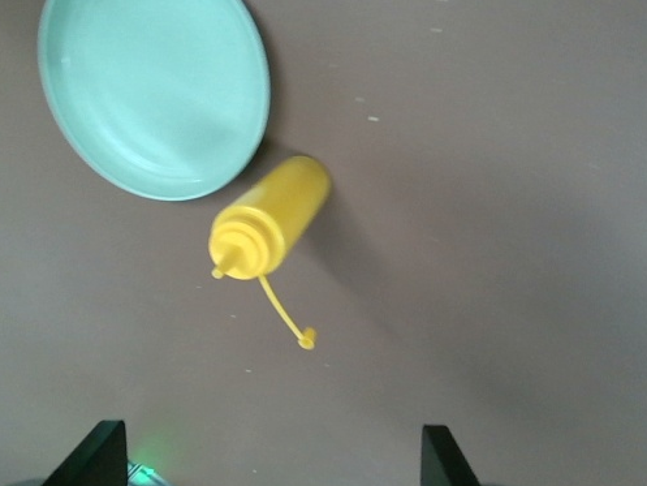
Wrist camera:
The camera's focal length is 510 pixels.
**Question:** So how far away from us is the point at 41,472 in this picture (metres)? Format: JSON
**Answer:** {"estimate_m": 0.698}

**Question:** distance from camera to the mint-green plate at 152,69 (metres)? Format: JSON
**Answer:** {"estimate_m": 0.419}

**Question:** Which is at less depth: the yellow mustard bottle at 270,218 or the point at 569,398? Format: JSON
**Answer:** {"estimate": "yellow mustard bottle at 270,218"}

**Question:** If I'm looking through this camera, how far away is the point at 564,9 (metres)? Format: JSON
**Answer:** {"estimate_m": 0.344}

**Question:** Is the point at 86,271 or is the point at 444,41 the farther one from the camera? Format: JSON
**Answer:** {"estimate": "point at 86,271"}

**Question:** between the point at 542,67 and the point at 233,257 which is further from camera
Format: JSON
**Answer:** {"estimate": "point at 542,67"}

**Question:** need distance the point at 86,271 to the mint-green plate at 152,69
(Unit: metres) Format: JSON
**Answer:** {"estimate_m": 0.234}

